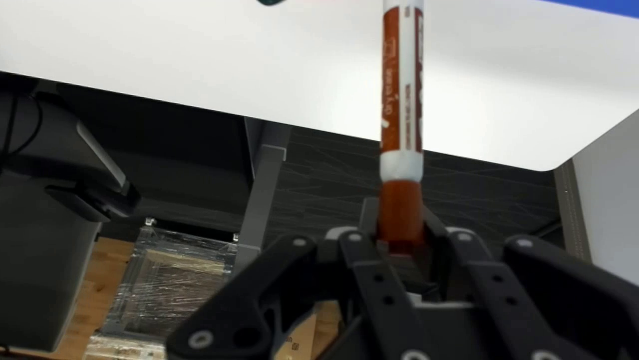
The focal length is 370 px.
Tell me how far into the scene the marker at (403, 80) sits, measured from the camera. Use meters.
0.156m.
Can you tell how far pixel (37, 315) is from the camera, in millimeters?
1166mm.
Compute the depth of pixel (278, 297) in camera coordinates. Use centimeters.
10.4cm.
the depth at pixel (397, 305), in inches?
3.4in.
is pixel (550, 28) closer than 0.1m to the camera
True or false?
False.
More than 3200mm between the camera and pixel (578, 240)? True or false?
False.
